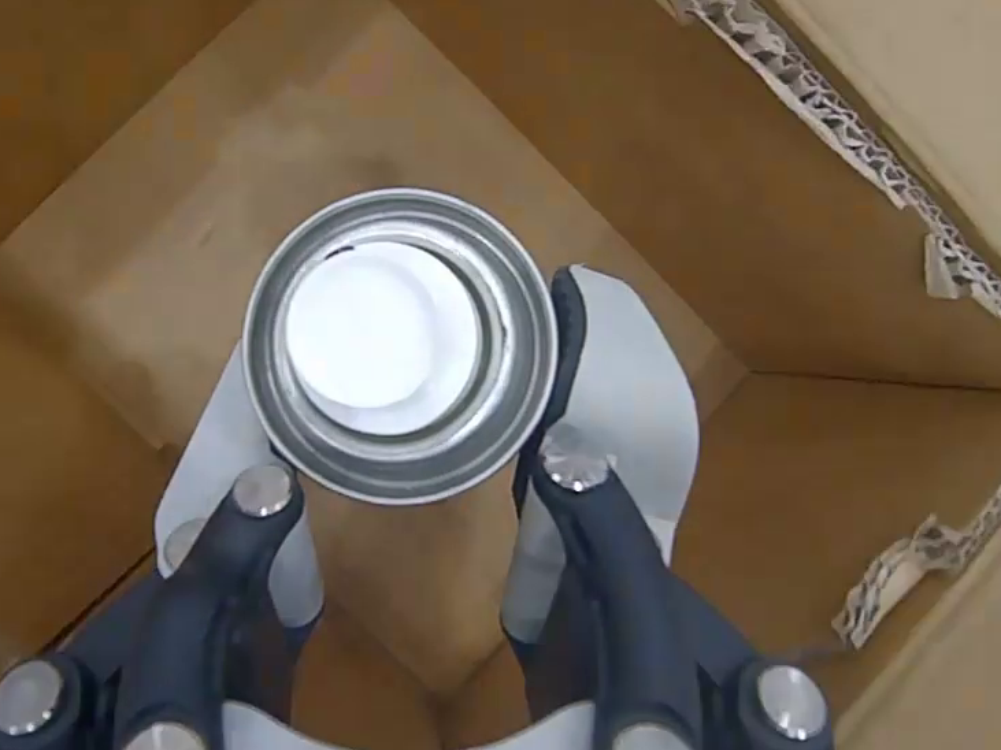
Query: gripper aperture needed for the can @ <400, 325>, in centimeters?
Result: Around 4.3 centimeters, I'd say.
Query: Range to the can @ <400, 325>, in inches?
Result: Close to 3.2 inches.
